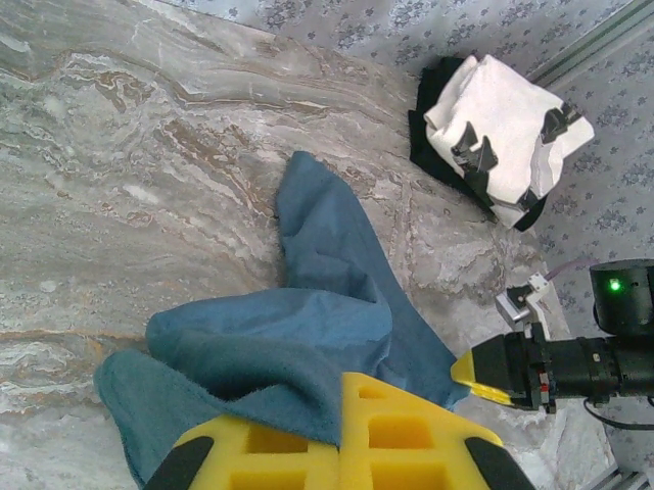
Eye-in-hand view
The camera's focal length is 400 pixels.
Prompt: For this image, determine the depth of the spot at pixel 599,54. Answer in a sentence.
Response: The spot at pixel 599,54 sits 70.8 centimeters from the camera.

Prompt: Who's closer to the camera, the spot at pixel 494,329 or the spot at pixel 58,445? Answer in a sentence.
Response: In the comparison between the spot at pixel 494,329 and the spot at pixel 58,445, the closer to the camera is the spot at pixel 58,445.

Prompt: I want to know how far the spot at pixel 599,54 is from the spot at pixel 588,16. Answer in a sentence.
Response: Measured in 3D, the distance from the spot at pixel 599,54 to the spot at pixel 588,16 is 8.3 centimeters.

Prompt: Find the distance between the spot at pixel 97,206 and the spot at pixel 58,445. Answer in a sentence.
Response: The segment joining the spot at pixel 97,206 and the spot at pixel 58,445 has a length of 19.5 centimeters.

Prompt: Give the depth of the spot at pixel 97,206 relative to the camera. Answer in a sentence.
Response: The camera is separated from the spot at pixel 97,206 by 36.0 centimeters.

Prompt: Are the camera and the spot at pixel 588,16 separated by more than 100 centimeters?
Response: no

